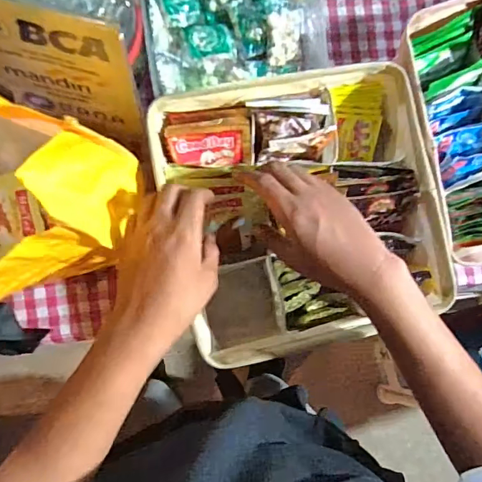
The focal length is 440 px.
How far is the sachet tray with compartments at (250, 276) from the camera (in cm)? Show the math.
Opposite edges: (267, 79), (332, 343)
Real size ≈ 31.2 cm
Apparent size = √((332 − 267)² + (343 − 79)²) = 272 px
Distance = focal length × real size ÷ apparent size = 440 × 31.2 ÷ 272 = 50.5 cm
